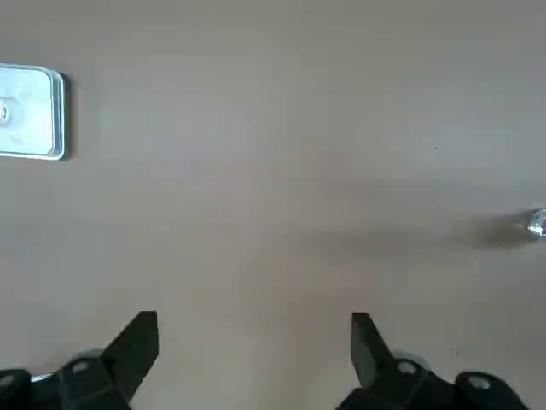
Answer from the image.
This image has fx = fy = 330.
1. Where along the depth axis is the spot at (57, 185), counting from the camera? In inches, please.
23.5 inches
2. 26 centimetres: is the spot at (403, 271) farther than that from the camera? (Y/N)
Y
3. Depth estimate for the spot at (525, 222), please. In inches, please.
23.8 inches
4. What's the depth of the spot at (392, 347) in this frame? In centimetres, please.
64.2 centimetres
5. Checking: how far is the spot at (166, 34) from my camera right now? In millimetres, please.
556 millimetres
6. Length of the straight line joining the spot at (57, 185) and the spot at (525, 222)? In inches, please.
33.9 inches
